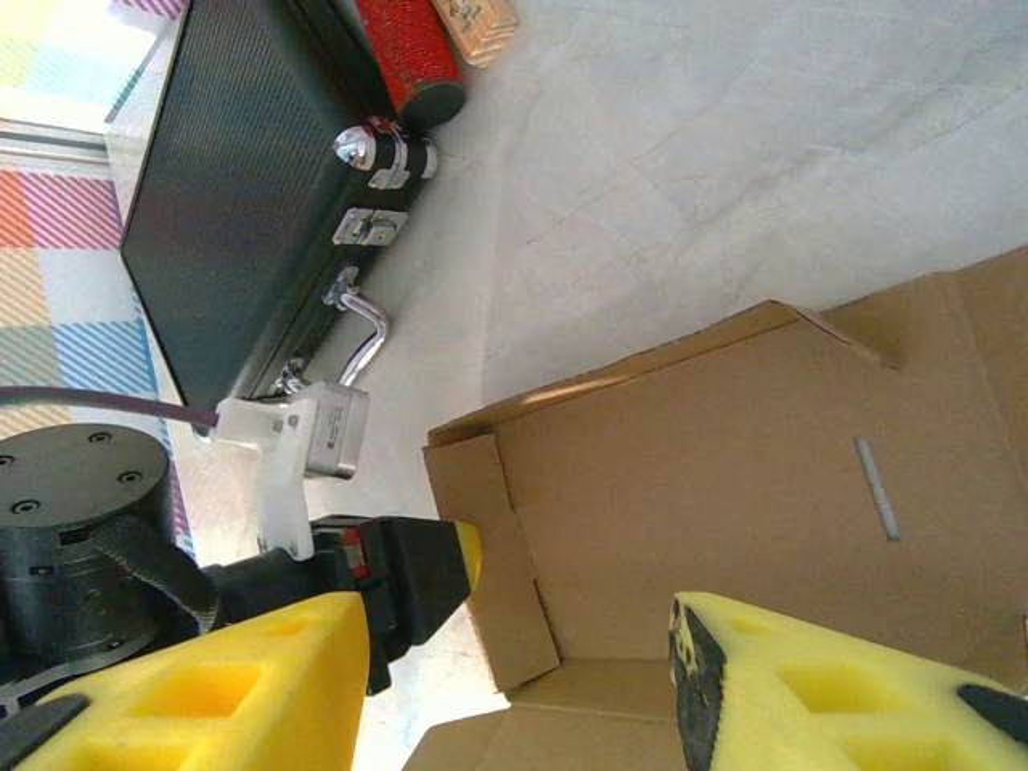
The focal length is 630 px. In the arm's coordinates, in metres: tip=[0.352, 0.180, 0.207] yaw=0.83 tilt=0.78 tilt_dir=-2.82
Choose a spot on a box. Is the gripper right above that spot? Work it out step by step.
Box: at (794, 461)
Spot straight below the gripper: (849, 432)
Error right in the image: about -0.020 m
Error up in the image: about -0.014 m
Image right, in the arm's axes = (cos(yaw), sin(yaw)) = (cos(0.83), sin(0.83)) = (0.675, 0.738)
Image up, in the arm's axes = (-sin(yaw), cos(yaw)) = (-0.738, 0.675)
Move = error right * image right + error up * image up = -0.020 * (0.675, 0.738) + (-0.014) * (-0.738, 0.675) = (-0.003, -0.024) m
New position = tip + move = (0.352, 0.180) + (-0.003, -0.024) = (0.349, 0.156) m
Distance to move = sqrt((-0.003)^2 + (-0.024)^2) = 0.024 m
Lined up (within 0.02 m)? 0.024 >= 0.02, so no
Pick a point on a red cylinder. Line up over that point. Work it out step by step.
Red cylinder: at (405, 28)
Spot straight below the gripper: (849, 432)
Error right in the image: about -0.202 m
Error up in the image: about 0.194 m
Image right, in the arm's axes = (cos(yaw), sin(yaw)) = (cos(0.83), sin(0.83)) = (0.675, 0.738)
Image up, in the arm's axes = (-sin(yaw), cos(yaw)) = (-0.738, 0.675)
Move = error right * image right + error up * image up = -0.202 * (0.675, 0.738) + 0.194 * (-0.738, 0.675) = (-0.280, -0.018) m
New position = tip + move = (0.352, 0.180) + (-0.280, -0.018) = (0.072, 0.162) m
Distance to move = sqrt((-0.280)^2 + (-0.018)^2) = 0.281 m
Lined up before the move (within 0.02 m)? 0.281 >= 0.02, so no
